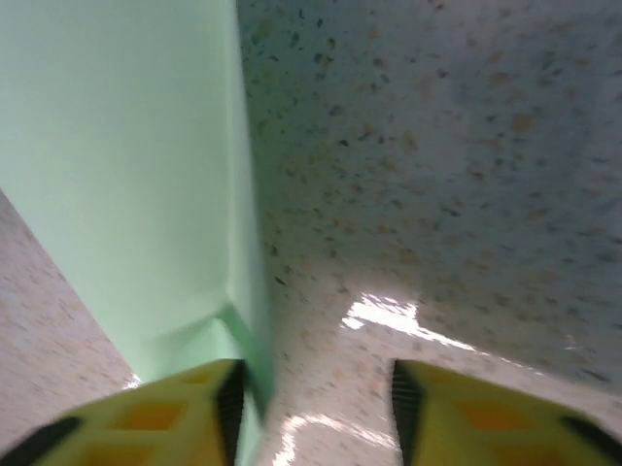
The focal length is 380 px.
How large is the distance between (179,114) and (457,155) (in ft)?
0.259

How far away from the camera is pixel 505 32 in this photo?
77 mm

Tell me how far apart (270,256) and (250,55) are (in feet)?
0.191

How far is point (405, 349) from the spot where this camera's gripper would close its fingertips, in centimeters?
3.1

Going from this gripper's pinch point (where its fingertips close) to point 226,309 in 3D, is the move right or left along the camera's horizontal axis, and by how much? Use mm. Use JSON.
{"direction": "left", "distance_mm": 31}

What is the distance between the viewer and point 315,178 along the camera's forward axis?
0.345ft

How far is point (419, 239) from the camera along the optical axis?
0.098 meters

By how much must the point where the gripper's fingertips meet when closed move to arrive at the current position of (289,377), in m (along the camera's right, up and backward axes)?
(-0.010, -0.015, -0.040)

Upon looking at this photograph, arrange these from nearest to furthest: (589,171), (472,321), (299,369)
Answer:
(589,171) < (472,321) < (299,369)

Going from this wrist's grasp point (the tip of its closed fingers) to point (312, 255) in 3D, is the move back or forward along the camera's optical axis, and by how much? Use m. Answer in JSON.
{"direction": "forward", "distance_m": 0.020}

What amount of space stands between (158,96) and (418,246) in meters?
0.086

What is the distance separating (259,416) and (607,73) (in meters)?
0.148

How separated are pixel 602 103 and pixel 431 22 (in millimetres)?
38

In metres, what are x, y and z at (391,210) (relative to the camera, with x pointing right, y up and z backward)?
(0.020, 0.007, -0.099)

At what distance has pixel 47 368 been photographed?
0.694ft

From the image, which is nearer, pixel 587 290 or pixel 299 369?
pixel 587 290

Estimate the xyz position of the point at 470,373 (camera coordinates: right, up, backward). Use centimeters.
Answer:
(4.4, -3.8, -10.4)

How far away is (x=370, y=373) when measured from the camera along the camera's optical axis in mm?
118

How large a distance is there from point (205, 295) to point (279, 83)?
0.075m

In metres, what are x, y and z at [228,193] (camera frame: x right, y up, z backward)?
(-0.026, 0.013, -0.118)

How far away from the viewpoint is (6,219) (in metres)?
0.180

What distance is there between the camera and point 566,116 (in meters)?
0.077

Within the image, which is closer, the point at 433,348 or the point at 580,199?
the point at 580,199

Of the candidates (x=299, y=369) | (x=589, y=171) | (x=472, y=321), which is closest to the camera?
(x=589, y=171)

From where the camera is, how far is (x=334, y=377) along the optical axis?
12.5 cm

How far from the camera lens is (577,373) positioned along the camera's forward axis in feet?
0.301
